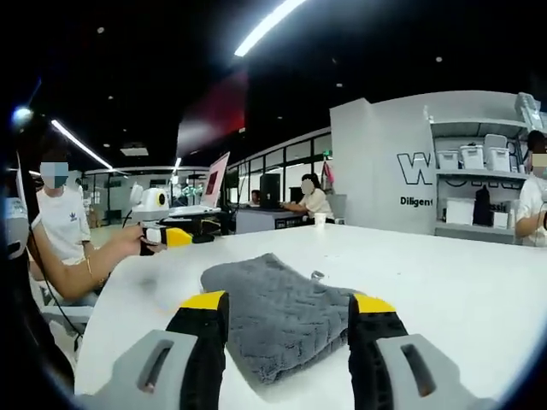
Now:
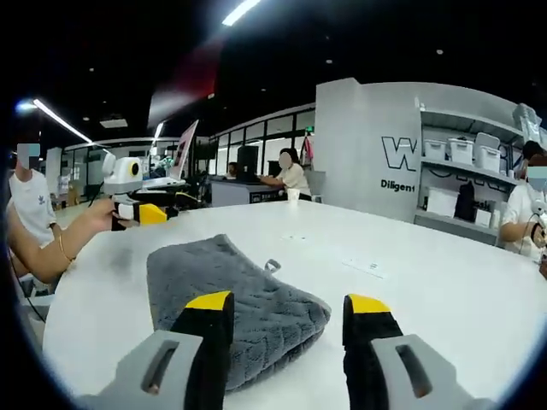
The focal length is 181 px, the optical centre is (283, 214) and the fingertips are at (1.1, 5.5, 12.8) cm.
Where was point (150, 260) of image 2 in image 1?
[204, 277]
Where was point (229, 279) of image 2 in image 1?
[284, 288]
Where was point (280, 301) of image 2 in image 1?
[332, 299]
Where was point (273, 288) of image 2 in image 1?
[322, 290]
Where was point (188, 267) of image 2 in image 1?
[244, 281]
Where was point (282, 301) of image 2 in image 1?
[332, 298]
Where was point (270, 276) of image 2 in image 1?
[318, 282]
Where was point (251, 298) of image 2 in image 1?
[306, 298]
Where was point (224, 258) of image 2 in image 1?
[275, 272]
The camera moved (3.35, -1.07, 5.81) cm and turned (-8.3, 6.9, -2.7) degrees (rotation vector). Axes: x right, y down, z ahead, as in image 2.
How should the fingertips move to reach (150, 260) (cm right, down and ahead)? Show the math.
Same point in image 1: (204, 277)
Lens distortion: too large to triangulate
Depth ≈ 22.1 cm
Right of the camera ≈ -20.8 cm
Down from the camera ≈ 7.4 cm
From the fingertips = (right, down, depth) − fingertips = (-20.8, 7.4, 22.1) − (1.1, 5.5, 12.8) = (-21.9, 1.9, 9.3) cm
If I closed now, would that point be between the fingertips? no
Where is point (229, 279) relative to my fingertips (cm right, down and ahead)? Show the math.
Same point in image 1: (284, 288)
Lens distortion: too large to triangulate
Depth ≈ 21.0 cm
Right of the camera ≈ -6.8 cm
Down from the camera ≈ 8.3 cm
From the fingertips = (right, down, depth) − fingertips = (-6.8, 8.3, 21.0) − (1.1, 5.5, 12.8) = (-7.9, 2.8, 8.2) cm
If I closed now, would that point be between the fingertips? no
